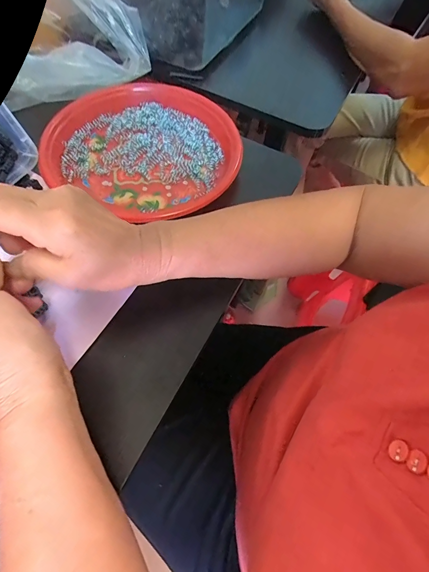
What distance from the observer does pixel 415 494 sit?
0.17 m

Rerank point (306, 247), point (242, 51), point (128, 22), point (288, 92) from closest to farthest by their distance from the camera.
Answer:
point (306, 247)
point (128, 22)
point (242, 51)
point (288, 92)

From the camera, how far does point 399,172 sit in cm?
66.3

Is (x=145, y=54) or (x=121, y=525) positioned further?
(x=145, y=54)

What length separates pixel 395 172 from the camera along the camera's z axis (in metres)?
0.67

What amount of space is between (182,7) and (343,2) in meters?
0.27

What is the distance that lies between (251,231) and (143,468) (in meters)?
0.29

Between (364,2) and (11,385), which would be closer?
(11,385)

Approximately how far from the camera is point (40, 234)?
0.20 meters

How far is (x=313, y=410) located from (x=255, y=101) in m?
0.73

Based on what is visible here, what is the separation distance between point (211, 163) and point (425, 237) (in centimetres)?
25.6

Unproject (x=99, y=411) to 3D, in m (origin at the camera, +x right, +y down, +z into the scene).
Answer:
(-0.132, 0.145, 0.348)

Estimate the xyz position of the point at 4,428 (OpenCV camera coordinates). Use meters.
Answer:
(-0.124, 0.084, 0.179)

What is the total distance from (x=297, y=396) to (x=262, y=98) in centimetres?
71.8

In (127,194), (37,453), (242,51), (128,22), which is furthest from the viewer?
(242,51)

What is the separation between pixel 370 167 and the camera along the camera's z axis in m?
0.70

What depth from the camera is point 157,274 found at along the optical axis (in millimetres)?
254

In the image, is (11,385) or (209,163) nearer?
(11,385)

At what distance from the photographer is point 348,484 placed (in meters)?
0.18

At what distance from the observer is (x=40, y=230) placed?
19.5 cm

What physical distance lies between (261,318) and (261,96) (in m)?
0.64

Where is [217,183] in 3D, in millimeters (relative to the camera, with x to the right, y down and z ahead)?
(3, -128, 378)

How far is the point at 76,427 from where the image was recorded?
204mm
